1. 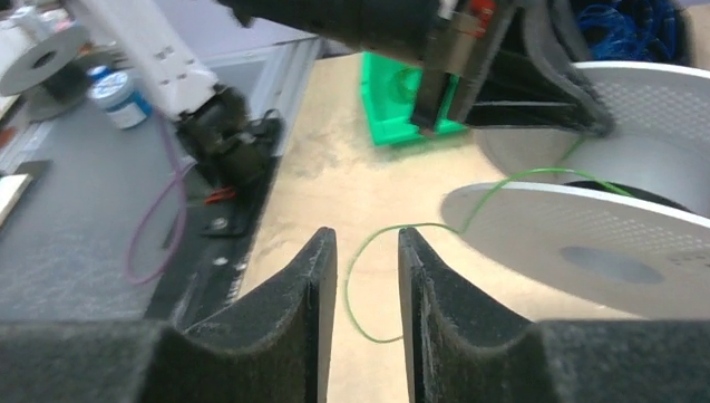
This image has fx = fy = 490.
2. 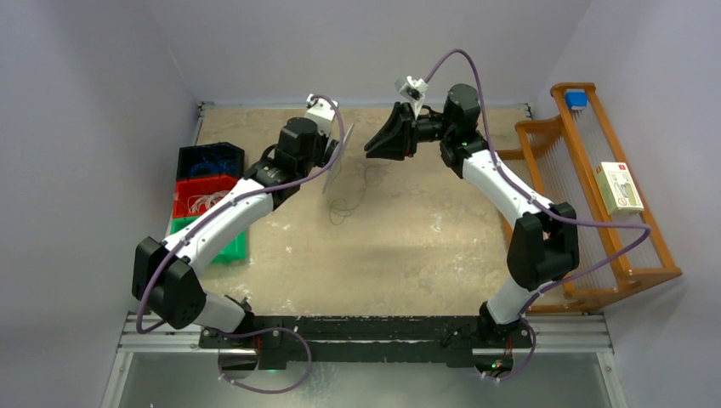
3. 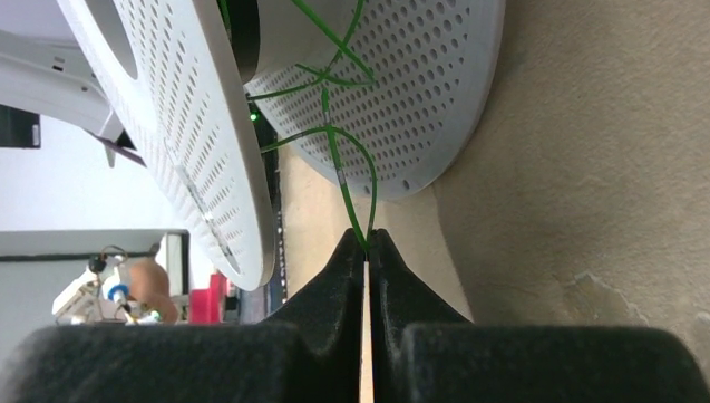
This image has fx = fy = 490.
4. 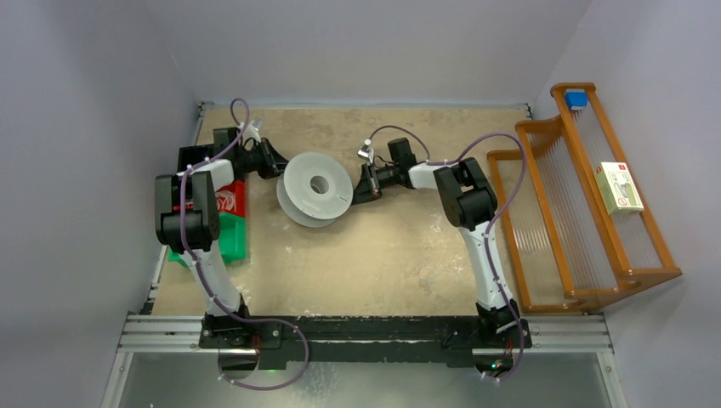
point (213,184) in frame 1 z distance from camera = 647 millimetres.
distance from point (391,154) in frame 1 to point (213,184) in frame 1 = 239 millimetres.
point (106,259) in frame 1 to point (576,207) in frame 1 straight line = 607 millimetres.
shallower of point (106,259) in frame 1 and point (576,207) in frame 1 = Point (576,207) in frame 1.
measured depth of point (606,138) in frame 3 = 88 millimetres.
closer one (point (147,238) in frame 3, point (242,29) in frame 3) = Point (242,29) in frame 3.
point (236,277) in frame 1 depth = 564 millimetres.
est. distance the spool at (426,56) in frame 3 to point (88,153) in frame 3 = 2951 millimetres.
